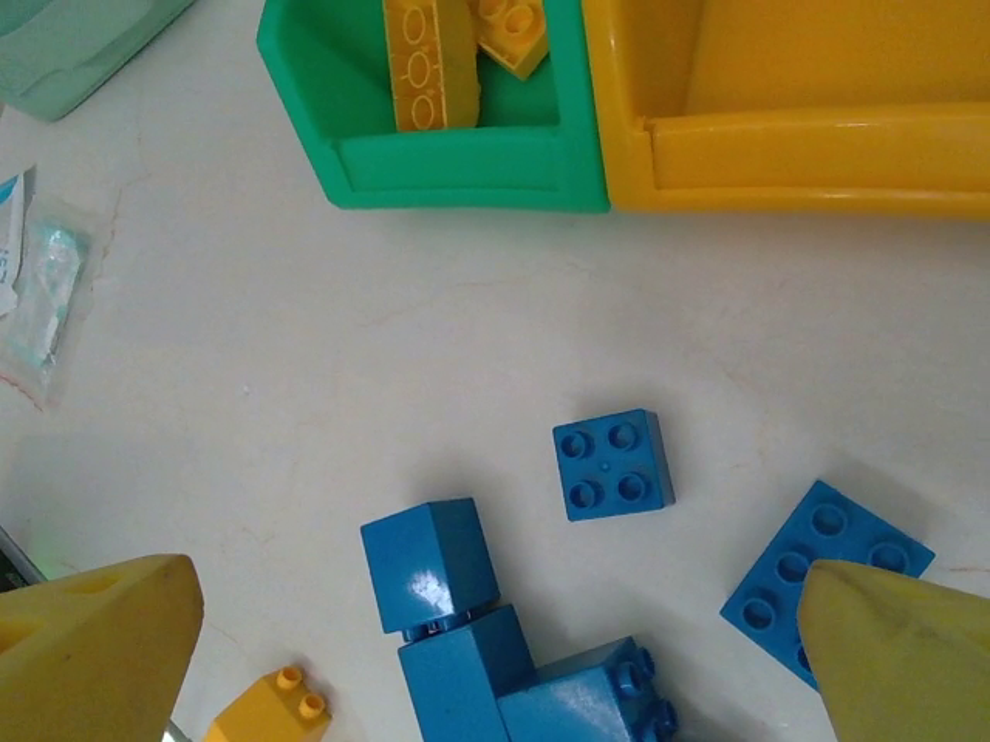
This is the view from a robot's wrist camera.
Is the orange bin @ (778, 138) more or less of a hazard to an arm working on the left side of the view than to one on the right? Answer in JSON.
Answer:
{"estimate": "less"}
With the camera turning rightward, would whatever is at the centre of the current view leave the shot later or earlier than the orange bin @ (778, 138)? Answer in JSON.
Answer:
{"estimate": "earlier"}
